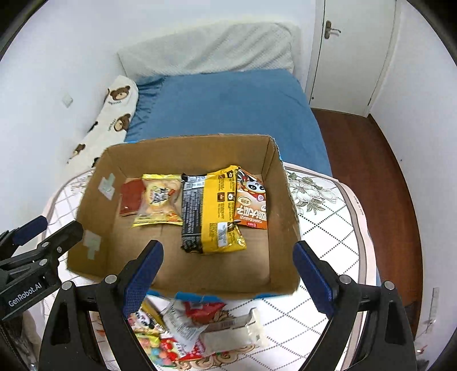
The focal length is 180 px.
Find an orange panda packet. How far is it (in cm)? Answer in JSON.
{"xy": [251, 203], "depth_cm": 28.5}
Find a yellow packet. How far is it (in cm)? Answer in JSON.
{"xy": [220, 211], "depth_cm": 28.2}
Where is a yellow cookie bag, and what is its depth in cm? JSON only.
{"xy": [158, 201], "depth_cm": 29.3}
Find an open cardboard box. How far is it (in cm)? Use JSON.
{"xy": [281, 194], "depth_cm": 25.7}
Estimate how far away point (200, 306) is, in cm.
23.6
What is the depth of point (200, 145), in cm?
29.5
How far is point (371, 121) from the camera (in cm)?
136.7
